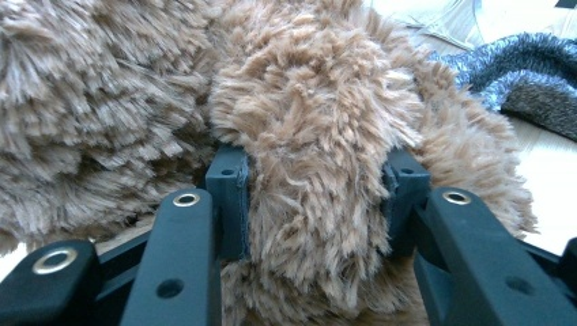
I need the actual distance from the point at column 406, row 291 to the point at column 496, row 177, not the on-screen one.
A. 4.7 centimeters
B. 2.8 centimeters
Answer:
A.
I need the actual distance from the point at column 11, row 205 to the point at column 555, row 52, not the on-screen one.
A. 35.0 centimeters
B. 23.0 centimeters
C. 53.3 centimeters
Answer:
A.
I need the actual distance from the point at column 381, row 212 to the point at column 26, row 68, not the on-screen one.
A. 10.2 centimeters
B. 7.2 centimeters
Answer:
A.
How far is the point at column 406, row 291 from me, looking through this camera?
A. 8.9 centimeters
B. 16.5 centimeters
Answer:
A.
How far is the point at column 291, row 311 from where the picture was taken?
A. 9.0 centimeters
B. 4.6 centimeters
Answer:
A.
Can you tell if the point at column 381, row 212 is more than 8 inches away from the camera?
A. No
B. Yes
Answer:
A.
